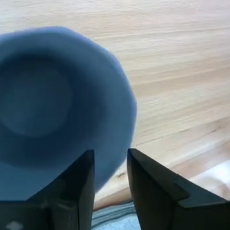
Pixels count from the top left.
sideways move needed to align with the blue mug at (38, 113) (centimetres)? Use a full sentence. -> The left/right displacement of the blue mug at (38, 113) relative to the tool tip is 5.2 cm left.
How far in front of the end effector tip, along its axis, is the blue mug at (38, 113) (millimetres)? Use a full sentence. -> The approach-axis offset between the TCP and the blue mug at (38, 113) is 70 mm.
